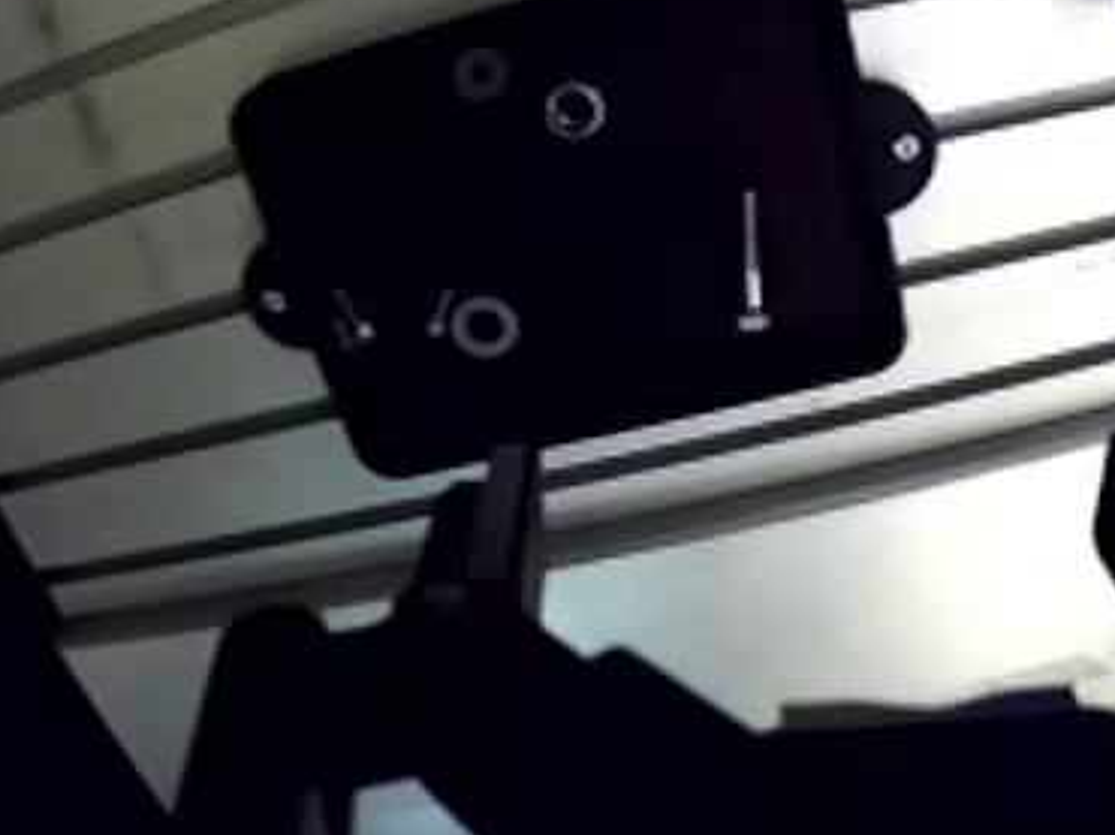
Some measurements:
(1) Suppose the small screw at (354,315) is rotated so it points at the nut at (577,113). Does it then point right or left in the camera's view?
Solution: right
(2) Picture a shutter sliding down over the image from the top. Which gets covered first: the small screw at (354,315) or the nut at (577,113)?
Solution: the nut
